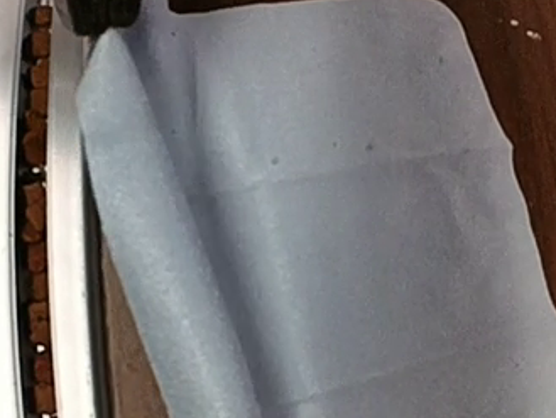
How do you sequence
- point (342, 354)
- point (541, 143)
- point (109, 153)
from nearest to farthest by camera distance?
point (109, 153), point (342, 354), point (541, 143)

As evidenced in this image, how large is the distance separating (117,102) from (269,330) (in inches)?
2.30

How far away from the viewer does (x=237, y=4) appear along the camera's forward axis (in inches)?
5.82

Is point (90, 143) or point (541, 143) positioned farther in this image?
point (541, 143)

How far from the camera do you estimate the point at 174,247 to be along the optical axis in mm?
102

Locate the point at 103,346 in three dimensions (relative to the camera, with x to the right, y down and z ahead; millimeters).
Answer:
(-39, 30, 122)

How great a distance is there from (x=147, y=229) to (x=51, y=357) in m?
0.044

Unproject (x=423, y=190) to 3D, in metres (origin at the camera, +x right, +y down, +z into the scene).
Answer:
(0.036, -0.005, 0.139)

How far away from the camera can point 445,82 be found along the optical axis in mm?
148

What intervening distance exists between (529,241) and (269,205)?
0.223 ft

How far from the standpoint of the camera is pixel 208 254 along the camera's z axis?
125 mm

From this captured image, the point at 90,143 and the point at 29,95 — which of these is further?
the point at 29,95

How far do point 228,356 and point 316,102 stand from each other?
70 mm

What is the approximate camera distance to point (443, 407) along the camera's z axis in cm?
12.5

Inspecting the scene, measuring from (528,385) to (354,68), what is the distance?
91 millimetres

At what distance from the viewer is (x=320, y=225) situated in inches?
5.25

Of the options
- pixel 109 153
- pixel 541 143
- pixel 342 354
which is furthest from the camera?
pixel 541 143

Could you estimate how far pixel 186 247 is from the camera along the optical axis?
103 millimetres

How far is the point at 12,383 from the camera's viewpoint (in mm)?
116

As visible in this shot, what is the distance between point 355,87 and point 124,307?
7.9 cm

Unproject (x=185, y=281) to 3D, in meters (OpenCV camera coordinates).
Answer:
(-0.017, 0.013, 0.101)

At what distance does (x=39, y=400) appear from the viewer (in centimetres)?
12.0

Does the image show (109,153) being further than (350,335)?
No
